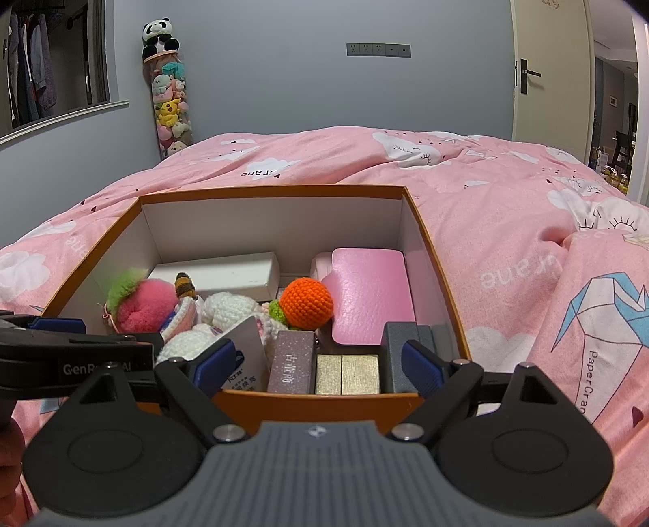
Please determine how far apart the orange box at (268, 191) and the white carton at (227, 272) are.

9.5 cm

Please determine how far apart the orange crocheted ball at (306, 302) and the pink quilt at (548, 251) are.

22.2 cm

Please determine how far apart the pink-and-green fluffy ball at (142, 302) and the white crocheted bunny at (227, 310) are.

10.0 cm

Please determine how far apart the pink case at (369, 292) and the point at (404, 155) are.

58.9 cm

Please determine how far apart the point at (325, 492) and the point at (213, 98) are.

237.9 cm

